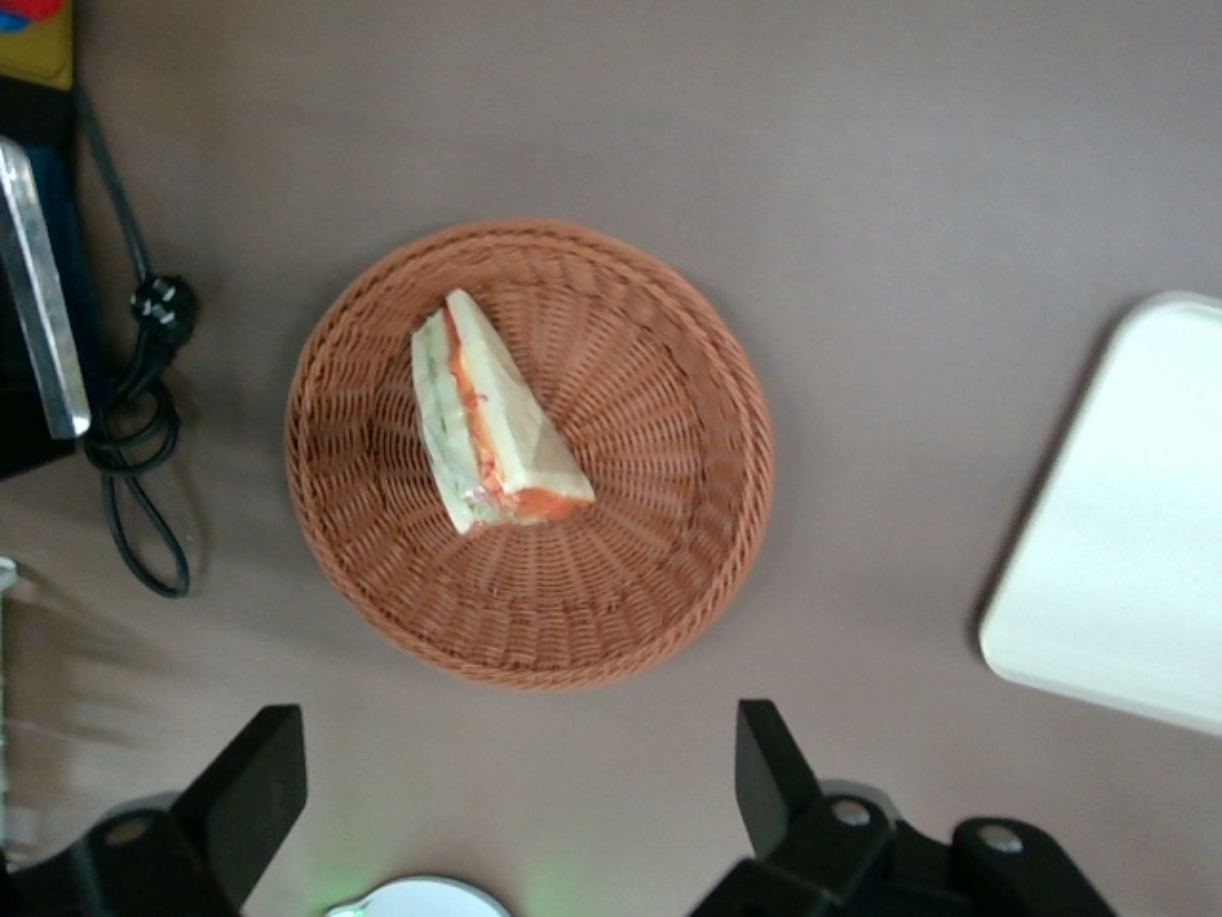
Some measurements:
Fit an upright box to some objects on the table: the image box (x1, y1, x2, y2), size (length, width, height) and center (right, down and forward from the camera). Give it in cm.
- black power cord: [76, 88, 199, 598], [30.3, 7.6, 2.9], [-29.7, -6.5, 47.5] cm

